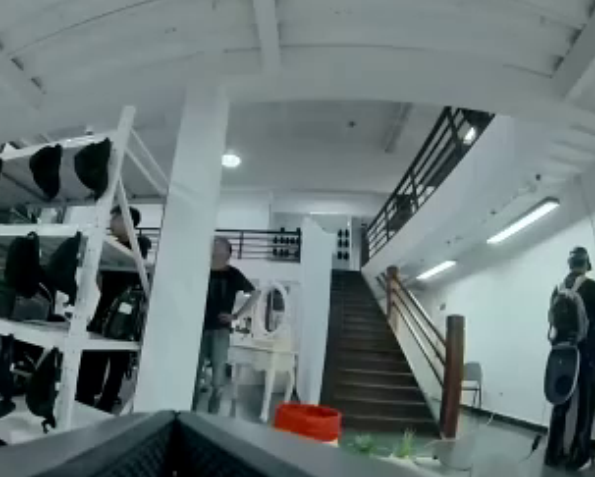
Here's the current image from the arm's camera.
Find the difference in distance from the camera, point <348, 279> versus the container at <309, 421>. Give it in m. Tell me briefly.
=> Just about 5.95 metres.
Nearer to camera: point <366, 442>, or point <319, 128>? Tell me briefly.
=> Looks like point <366, 442>.
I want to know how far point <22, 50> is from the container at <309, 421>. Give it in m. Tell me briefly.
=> I get 2.73 metres.
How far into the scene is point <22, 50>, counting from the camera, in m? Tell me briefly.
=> Maybe 1.33 metres.
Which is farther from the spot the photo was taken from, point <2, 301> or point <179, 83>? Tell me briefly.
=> My answer is point <179, 83>.
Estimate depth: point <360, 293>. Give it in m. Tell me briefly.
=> Somewhere near 5.99 metres.
